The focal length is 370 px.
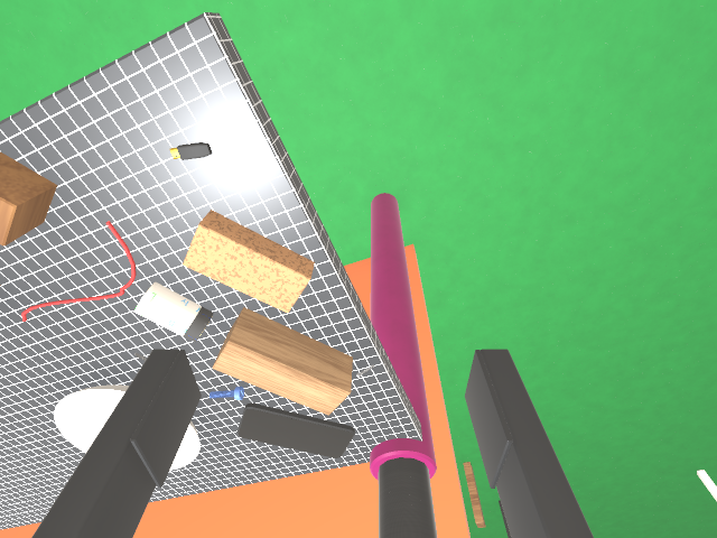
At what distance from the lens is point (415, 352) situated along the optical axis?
2.081 feet

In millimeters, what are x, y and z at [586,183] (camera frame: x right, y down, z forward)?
(714, -268, 1158)

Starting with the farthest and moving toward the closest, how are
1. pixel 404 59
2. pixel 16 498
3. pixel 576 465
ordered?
pixel 576 465 → pixel 404 59 → pixel 16 498

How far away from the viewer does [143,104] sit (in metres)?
0.269

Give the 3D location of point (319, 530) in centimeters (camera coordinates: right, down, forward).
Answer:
(-6.7, 45.6, 64.5)

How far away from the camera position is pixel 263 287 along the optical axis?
323 mm

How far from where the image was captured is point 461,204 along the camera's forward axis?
121.0cm

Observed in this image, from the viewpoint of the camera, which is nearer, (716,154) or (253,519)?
(253,519)

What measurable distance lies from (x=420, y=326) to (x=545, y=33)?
2.674 feet

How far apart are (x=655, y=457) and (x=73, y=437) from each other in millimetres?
2592

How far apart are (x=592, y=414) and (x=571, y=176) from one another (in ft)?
4.157

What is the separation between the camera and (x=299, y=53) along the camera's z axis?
0.986 meters

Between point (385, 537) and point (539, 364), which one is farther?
point (539, 364)

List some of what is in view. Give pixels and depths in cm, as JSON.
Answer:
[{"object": "phone", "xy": [295, 430], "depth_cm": 47.4}, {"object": "bolt", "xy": [235, 392], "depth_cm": 42.9}, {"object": "block", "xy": [285, 362], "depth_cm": 34.9}, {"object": "battery", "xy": [174, 312], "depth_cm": 34.2}, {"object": "box", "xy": [248, 261], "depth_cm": 30.9}, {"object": "plug", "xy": [191, 150], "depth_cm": 28.1}]

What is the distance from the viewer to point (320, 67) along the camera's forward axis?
1003 millimetres

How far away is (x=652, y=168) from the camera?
3.698 feet

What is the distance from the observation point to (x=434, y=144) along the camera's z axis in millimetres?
1106

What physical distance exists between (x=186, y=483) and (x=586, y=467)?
226.2cm
